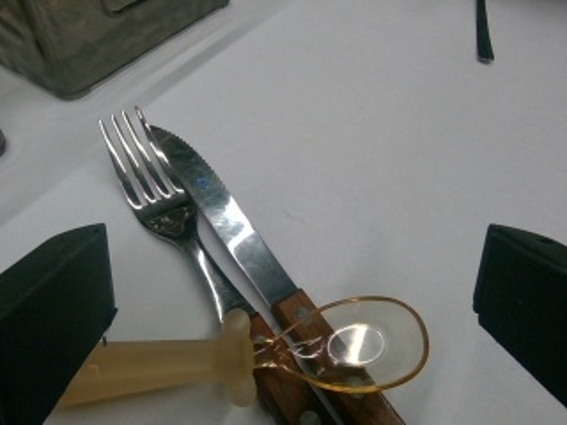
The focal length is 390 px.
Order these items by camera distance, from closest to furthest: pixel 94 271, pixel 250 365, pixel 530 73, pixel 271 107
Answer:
pixel 94 271
pixel 250 365
pixel 271 107
pixel 530 73

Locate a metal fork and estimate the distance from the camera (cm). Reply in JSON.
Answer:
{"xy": [156, 195], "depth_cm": 15.9}

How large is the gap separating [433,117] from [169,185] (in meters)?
0.152

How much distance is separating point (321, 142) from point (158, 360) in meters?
0.132

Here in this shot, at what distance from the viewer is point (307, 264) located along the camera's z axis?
0.504ft

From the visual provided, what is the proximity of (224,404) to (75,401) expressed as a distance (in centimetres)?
4.4

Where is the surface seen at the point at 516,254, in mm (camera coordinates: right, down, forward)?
(46, 8, 79)

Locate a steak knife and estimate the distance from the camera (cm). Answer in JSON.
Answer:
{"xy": [231, 220], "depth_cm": 15.6}

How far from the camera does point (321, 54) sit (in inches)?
9.80

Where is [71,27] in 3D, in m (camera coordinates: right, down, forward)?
(-0.098, -0.086, 0.171)

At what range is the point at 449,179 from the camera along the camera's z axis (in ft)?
0.637

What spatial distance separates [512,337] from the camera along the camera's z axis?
8.1 centimetres

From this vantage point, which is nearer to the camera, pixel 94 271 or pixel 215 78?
pixel 94 271

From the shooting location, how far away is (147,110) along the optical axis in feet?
0.642

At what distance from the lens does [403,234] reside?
16.9 cm

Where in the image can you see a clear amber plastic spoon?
(364, 347)

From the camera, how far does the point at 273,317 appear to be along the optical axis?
13.4 cm

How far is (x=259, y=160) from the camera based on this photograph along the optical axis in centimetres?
18.5

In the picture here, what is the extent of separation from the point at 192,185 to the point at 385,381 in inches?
4.15

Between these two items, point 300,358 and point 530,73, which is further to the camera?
point 530,73
